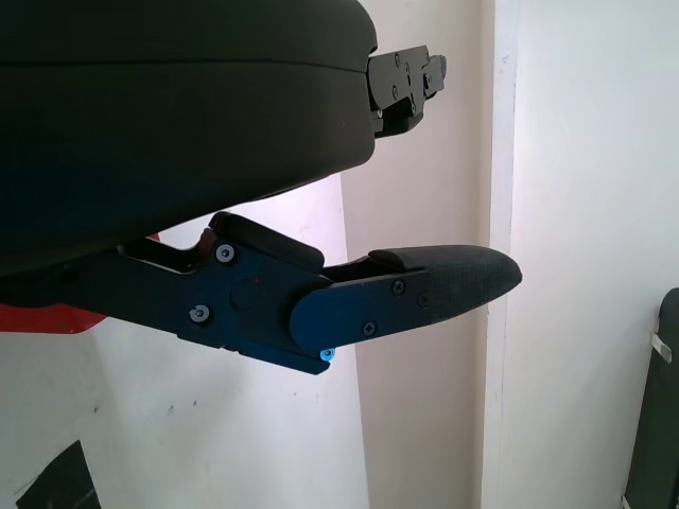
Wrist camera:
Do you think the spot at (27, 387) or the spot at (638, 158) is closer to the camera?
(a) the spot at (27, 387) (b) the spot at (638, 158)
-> a
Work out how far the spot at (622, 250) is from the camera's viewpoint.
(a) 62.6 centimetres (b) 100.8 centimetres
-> a
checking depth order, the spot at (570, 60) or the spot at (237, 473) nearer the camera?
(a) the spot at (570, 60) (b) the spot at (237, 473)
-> b
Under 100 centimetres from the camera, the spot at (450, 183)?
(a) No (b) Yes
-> b
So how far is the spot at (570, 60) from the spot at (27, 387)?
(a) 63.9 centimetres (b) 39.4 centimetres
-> a
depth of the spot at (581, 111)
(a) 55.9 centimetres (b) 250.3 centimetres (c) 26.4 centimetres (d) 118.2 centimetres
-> a
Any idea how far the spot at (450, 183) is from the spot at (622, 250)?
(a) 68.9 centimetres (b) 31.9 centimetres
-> b
